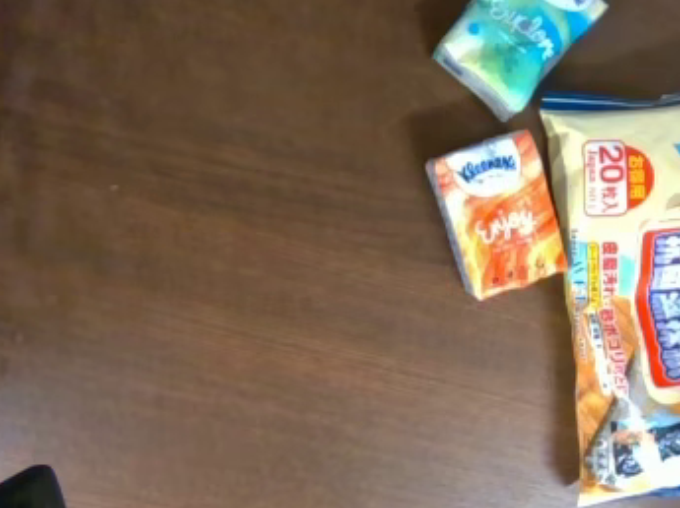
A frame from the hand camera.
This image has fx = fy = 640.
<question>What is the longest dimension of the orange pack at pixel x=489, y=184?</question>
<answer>75 mm</answer>
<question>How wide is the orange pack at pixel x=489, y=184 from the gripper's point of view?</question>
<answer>53 mm</answer>
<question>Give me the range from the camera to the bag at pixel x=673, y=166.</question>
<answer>319 mm</answer>
